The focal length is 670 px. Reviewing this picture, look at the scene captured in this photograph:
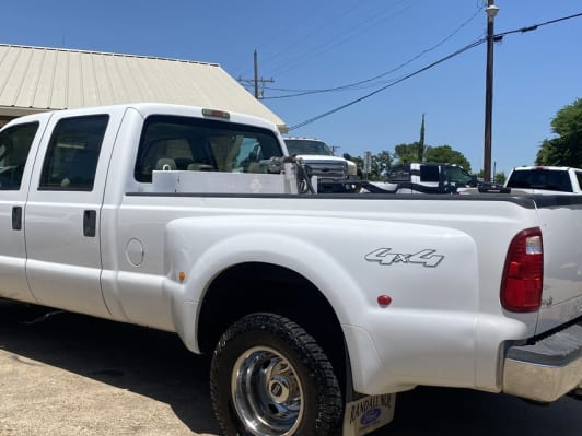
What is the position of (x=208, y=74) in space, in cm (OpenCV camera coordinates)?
(-189, -326, 1548)

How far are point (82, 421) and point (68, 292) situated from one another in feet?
3.19

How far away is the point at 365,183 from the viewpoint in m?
4.51

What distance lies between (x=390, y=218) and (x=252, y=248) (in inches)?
29.6

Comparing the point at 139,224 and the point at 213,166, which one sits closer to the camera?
the point at 139,224

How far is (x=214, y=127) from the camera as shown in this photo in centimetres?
521

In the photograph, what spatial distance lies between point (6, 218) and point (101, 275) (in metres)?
1.31

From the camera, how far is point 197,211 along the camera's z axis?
12.6 ft

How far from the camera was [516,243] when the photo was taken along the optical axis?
108 inches

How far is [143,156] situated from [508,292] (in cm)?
271

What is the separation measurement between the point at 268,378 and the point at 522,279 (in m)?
1.43

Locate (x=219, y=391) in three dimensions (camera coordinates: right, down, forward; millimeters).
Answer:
(-391, 947, 3590)

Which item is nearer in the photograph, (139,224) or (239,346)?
(239,346)

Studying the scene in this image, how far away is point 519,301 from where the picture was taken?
2766 mm

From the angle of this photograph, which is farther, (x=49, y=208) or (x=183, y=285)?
(x=49, y=208)

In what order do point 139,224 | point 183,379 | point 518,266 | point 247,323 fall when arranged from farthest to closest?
point 183,379
point 139,224
point 247,323
point 518,266

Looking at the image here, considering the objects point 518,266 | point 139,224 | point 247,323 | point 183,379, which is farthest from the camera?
point 183,379

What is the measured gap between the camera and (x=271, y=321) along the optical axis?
11.0 ft

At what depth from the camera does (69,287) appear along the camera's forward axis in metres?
4.63

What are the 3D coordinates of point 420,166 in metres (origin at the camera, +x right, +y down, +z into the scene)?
(1.04, -0.41, 5.45)

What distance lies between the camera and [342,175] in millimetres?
10825

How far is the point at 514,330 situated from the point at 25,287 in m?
3.74

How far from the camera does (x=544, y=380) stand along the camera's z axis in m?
2.71
